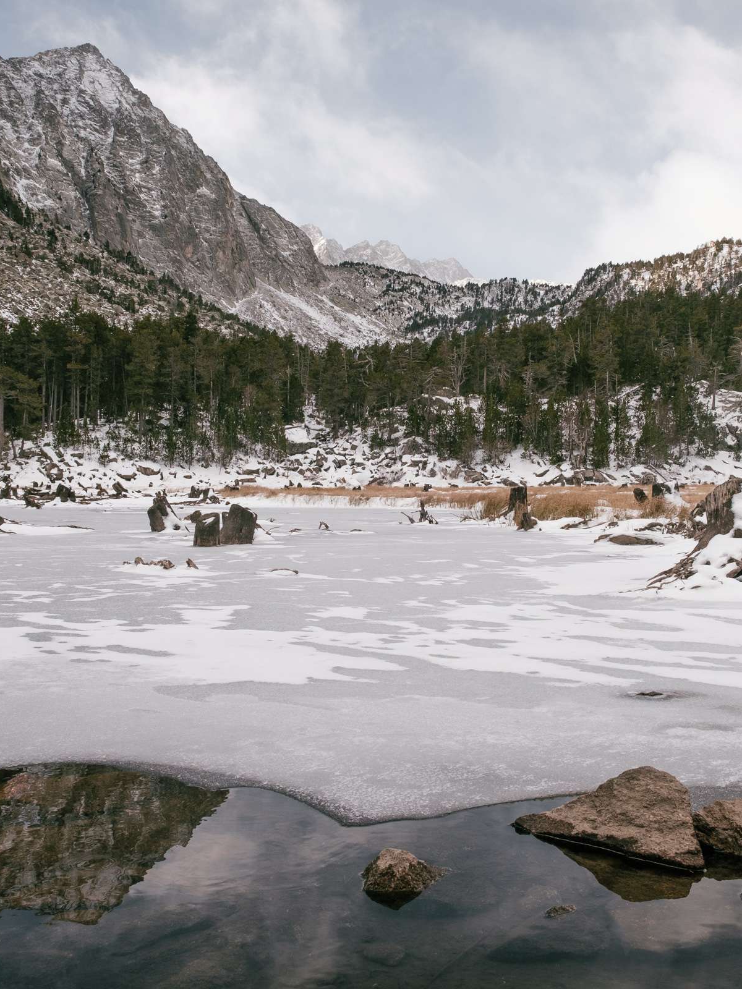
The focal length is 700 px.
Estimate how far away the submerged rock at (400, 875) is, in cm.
233.4
